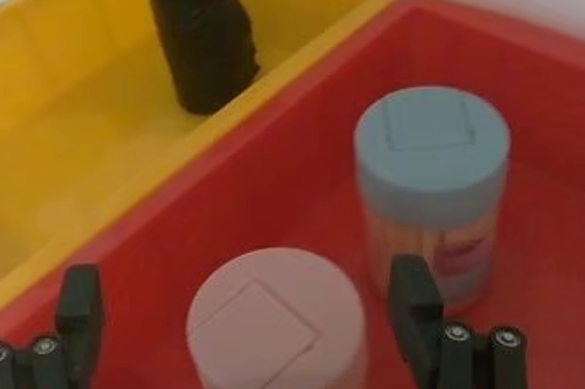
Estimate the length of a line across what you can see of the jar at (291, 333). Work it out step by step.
Real size ~ 5.0 cm
Opposite edges: (187, 333), (365, 333)
Size in the image = 365 - 187 = 178 px
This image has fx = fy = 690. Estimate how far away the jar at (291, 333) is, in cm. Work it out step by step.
Distance = focal length * real size / size in the image = 690 * 5.0 / 178 = 19.4 cm
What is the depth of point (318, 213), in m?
0.322
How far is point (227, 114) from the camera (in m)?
0.288
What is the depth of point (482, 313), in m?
0.271
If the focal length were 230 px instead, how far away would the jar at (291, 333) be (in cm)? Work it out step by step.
Distance = focal length * real size / size in the image = 230 * 5.0 / 178 = 6.5 cm
